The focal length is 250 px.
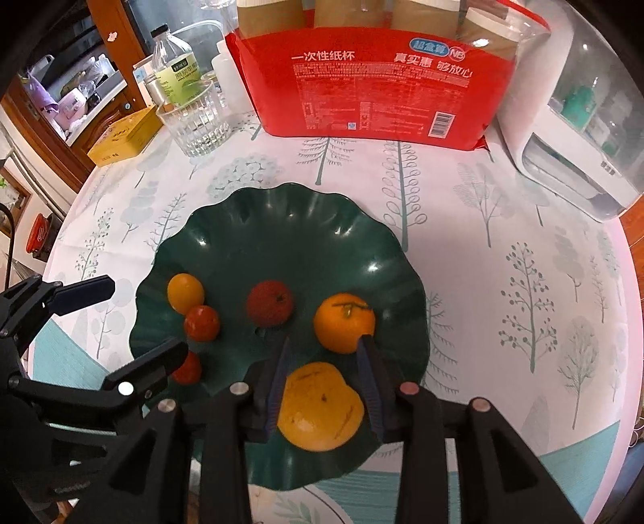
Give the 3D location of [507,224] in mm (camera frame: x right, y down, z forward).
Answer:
(197, -56, 204)

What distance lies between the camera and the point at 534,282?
0.589 feet

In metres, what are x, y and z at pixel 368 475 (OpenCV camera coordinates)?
(0.035, 0.151, 0.141)

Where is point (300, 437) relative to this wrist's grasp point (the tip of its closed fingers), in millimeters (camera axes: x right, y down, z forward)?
(-14, 53, -13)

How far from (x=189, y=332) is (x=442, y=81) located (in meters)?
0.309

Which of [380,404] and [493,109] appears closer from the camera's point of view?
[380,404]

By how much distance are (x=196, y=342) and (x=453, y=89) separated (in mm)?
329

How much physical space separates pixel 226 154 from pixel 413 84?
232mm

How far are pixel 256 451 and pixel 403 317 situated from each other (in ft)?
0.478

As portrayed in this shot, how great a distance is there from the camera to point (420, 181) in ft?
0.750

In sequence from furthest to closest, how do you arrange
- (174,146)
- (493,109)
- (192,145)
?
(174,146), (192,145), (493,109)

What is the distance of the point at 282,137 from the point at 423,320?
261 millimetres

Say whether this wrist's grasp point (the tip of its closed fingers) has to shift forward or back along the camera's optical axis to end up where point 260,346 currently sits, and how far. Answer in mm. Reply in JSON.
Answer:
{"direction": "forward", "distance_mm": 47}

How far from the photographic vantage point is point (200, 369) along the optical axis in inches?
6.47

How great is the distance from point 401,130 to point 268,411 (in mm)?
286

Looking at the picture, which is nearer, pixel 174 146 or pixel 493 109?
pixel 493 109

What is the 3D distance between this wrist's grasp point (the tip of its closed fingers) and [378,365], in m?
0.042

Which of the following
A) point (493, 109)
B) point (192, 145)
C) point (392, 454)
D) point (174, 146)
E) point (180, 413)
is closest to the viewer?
point (180, 413)

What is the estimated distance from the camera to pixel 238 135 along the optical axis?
0.281 m

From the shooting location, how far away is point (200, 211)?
0.662 ft

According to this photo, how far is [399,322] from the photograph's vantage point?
0.163 metres

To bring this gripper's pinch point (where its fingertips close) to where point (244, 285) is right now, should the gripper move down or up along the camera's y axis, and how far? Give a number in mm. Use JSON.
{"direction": "up", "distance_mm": 30}

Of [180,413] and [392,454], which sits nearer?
[180,413]

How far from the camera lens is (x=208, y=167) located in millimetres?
262

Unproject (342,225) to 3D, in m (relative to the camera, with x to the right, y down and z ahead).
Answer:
(0.016, -0.041, 0.191)

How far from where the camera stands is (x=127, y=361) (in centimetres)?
18.3

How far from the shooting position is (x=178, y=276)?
0.176 m
